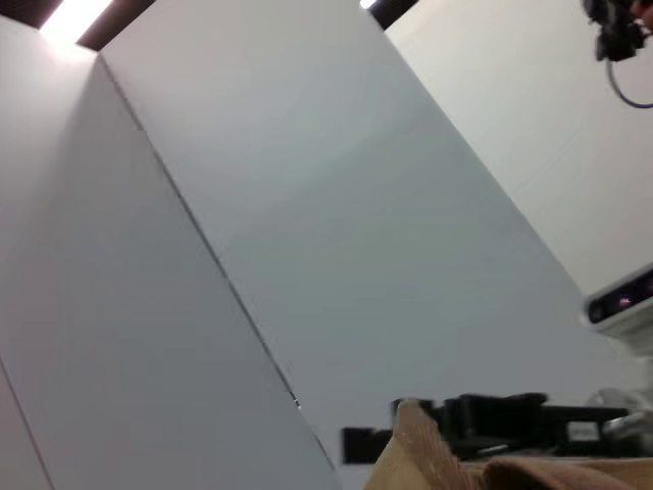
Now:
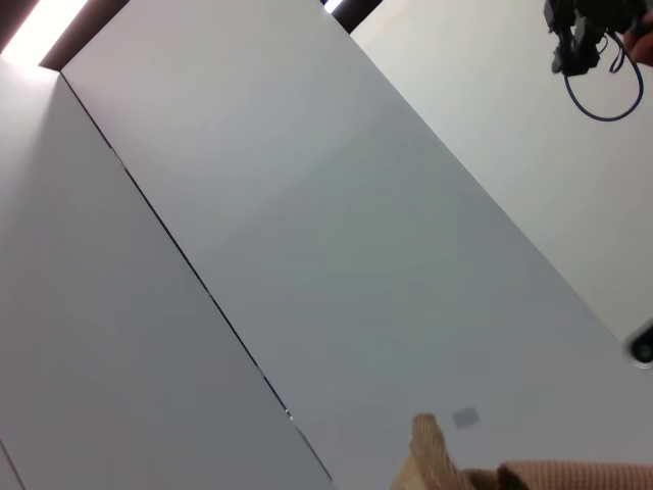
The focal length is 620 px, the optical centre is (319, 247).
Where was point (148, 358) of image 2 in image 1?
[165, 339]
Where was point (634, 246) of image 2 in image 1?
out of view
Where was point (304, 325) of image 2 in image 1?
[319, 318]
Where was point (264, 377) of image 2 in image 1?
[276, 366]
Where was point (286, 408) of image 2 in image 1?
[295, 398]
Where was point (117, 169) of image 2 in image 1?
[147, 152]
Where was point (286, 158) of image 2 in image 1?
[312, 153]
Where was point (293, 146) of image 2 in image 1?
[320, 141]
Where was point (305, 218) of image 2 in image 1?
[327, 213]
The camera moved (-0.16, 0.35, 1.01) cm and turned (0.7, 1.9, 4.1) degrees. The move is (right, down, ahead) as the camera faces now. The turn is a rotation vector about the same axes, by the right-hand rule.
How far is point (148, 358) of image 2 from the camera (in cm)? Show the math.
In image 1: (165, 339)
Lens distortion: small
Corrected for the turn = (165, 339) rotated by (-0.7, -1.9, -4.1) degrees = (150, 359)
Shift in x = 150 - 148 = 2 px, too small to triangulate
Depth ~ 71.6 cm
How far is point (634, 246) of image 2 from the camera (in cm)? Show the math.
In image 1: out of view, so can't triangulate
Depth ~ 155.5 cm
